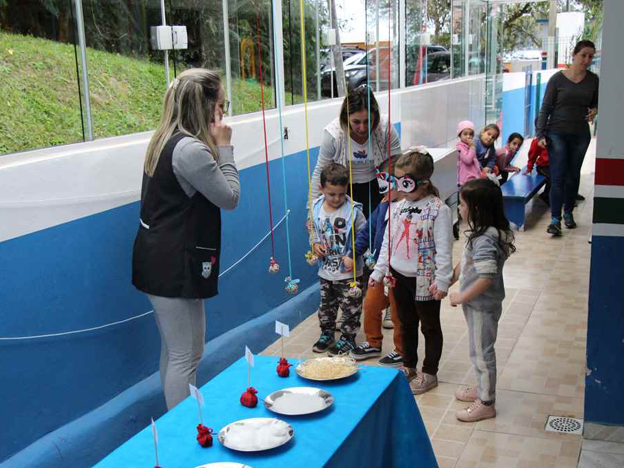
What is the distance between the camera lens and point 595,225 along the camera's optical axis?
11.3ft

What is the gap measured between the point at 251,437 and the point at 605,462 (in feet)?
6.30

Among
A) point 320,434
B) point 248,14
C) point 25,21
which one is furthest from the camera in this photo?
point 248,14

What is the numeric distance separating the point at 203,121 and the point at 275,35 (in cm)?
227

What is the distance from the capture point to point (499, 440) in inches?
145

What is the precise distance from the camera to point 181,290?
331 centimetres

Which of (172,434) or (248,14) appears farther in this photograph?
(248,14)

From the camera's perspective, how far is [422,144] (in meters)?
8.18

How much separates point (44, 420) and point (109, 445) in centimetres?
42

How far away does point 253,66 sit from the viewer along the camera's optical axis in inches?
204

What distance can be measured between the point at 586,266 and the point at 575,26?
52.4 feet

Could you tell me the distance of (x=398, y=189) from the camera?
4.01m

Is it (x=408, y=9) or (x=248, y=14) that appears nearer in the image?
(x=248, y=14)

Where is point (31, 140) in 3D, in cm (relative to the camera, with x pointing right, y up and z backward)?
(-126, 42, -333)

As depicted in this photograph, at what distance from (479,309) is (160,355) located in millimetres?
1641

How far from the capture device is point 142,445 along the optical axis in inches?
91.8

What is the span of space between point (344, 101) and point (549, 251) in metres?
3.35

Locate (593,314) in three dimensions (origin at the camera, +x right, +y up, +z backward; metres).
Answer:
(1.34, -0.39, -3.51)

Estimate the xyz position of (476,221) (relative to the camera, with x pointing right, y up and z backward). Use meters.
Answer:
(0.82, 0.06, -3.68)

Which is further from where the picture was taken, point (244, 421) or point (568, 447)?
point (568, 447)

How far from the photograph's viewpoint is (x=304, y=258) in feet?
19.1

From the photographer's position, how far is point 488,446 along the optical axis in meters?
3.63

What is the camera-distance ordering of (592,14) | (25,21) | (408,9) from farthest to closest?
(592,14) > (408,9) > (25,21)
